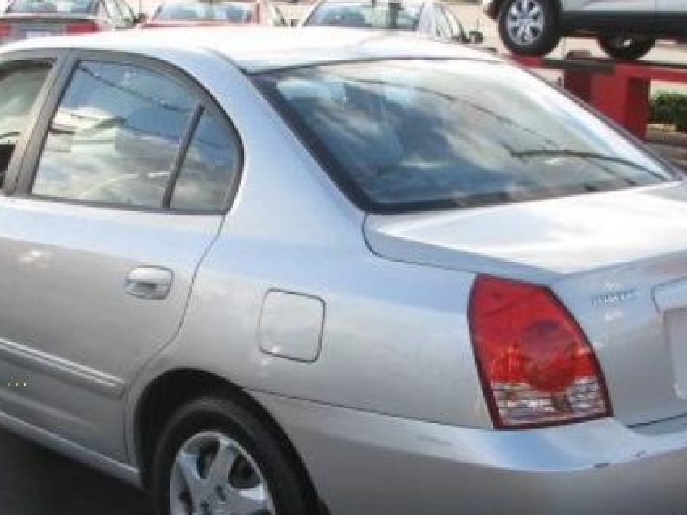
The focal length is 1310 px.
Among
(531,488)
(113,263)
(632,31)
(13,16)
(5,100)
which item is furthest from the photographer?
(13,16)

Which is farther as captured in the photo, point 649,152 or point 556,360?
point 649,152

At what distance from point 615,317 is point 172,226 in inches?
52.0

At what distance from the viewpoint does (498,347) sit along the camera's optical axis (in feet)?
9.96

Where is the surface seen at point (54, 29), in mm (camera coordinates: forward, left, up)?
(17610, 3877, 3050)

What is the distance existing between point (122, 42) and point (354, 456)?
5.82 feet

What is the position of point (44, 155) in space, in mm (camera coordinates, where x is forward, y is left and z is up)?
(4286, 978, 333)

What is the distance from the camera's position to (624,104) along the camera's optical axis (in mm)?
13731

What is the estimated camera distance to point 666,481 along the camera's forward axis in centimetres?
314

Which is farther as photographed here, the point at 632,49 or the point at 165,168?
the point at 632,49

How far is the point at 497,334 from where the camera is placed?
3.04 metres

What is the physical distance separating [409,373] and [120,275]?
107 centimetres

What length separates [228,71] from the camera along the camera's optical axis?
388cm

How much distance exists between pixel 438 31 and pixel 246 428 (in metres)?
13.2

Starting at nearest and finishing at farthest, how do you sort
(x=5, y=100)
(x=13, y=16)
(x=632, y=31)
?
(x=5, y=100)
(x=632, y=31)
(x=13, y=16)

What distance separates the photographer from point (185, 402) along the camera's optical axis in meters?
3.71

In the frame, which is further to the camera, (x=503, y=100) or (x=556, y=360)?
(x=503, y=100)

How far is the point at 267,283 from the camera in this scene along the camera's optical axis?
134 inches

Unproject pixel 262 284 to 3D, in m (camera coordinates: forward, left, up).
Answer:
(3.41, 0.21, -0.07)

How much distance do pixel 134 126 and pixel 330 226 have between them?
3.21ft

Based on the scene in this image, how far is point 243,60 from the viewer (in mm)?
3953

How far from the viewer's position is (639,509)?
310cm

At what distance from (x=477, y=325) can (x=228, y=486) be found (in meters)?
0.94
